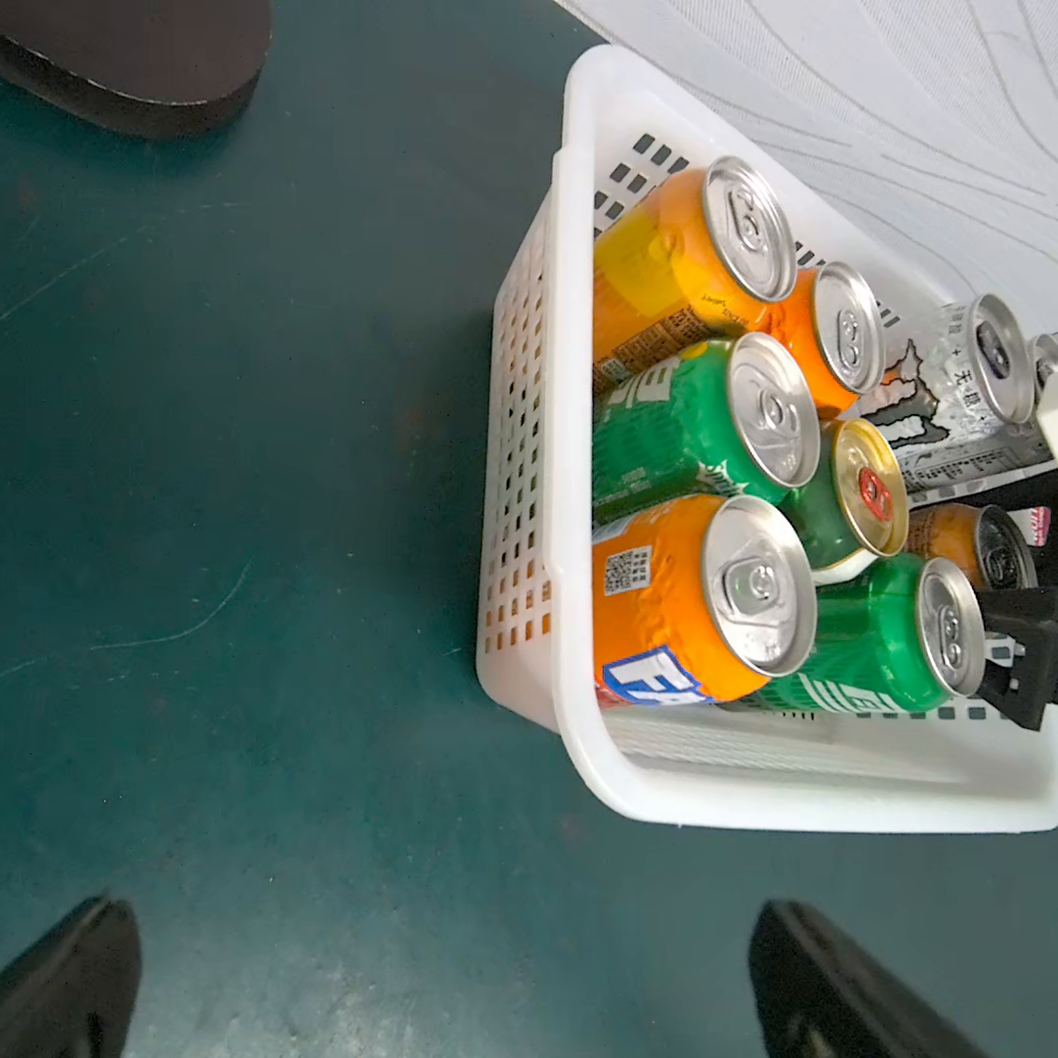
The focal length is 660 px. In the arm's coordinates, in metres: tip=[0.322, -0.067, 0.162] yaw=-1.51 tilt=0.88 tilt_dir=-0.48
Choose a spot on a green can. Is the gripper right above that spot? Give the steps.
Green can: at (706, 425)
Going straight down, the gripper lands at: (210, 833)
Gap right in the picture ≈ 0.126 m
Gap up in the picture ≈ 0.124 m
Picture right, in the arm's axes = (cos(yaw), sin(yaw)) = (cos(-1.51), sin(-1.51)) = (0.061, -0.998)
Picture up, in the arm's axes = (-sin(yaw), cos(yaw)) = (0.998, 0.061)
Move = gap right × picture right + gap up × picture up = 0.126 × (0.061, -0.998) + 0.124 × (0.998, 0.061) = (0.131, -0.118) m
Goal = tip + move = (0.322, -0.067) + (0.131, -0.118) = (0.453, -0.185) m
Distance to move = √(0.131² + (-0.118)²) = 0.176 m
Lined up (within 0.02 m)? 0.176 ≥ 0.02, so no
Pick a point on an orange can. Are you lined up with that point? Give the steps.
Orange can: at (700, 568)
Going straight down, the gripper lands at: (210, 833)
Gap right in the picture ≈ 0.108 m
Gap up in the picture ≈ 0.074 m
Picture right, in the arm's axes = (cos(yaw), sin(yaw)) = (cos(-1.51), sin(-1.51)) = (0.061, -0.998)
Picture up, in the arm's axes = (-sin(yaw), cos(yaw)) = (0.998, 0.061)
Move = gap right × picture right + gap up × picture up = 0.108 × (0.061, -0.998) + 0.074 × (0.998, 0.061) = (0.080, -0.103) m
Goal = tip + move = (0.322, -0.067) + (0.080, -0.103) = (0.402, -0.170) m
Distance to move = √(0.080² + (-0.103)²) = 0.130 m
Lined up (within 0.02 m)? 0.130 ≥ 0.02, so no
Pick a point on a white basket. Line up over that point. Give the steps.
White basket: at (987, 791)
Going straight down, the gripper lands at: (210, 833)
Gap right in the picture ≈ 0.337 m
Gap up in the picture ≈ 0.005 m
Picture right, in the arm's axes = (cos(yaw), sin(yaw)) = (cos(-1.51), sin(-1.51)) = (0.061, -0.998)
Picture up, in the arm's axes = (-sin(yaw), cos(yaw)) = (0.998, 0.061)
Move = gap right × picture right + gap up × picture up = 0.337 × (0.061, -0.998) + 0.005 × (0.998, 0.061) = (0.026, -0.336) m
Goal = tip + move = (0.322, -0.067) + (0.026, -0.336) = (0.348, -0.403) m
Distance to move = √(0.026² + (-0.336)²) = 0.337 m
Lined up to begin with (within 0.02 m)? 0.337 ≥ 0.02, so no
